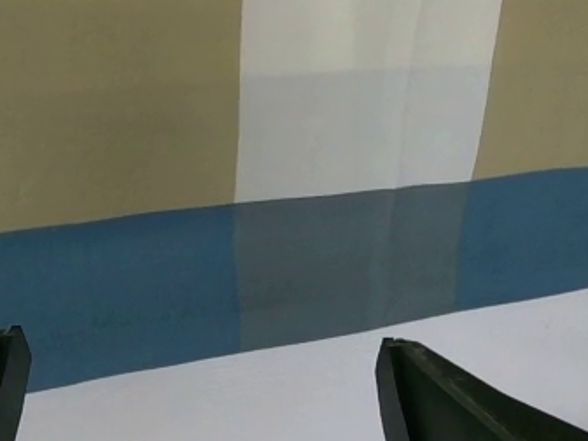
The camera sees the point at 457,380 at a depth of twelve centimetres.
From the point at 209,275 to the point at 293,361 it is nine centimetres.
Weighing the point at 384,39 against the point at 293,361 for camera distance, the nearer is the point at 384,39.
The estimated depth of the point at 186,356 from the camera is thirty-five centimetres.
Along the camera's viewing axis, the point at 370,223 is thirty-seven centimetres out.
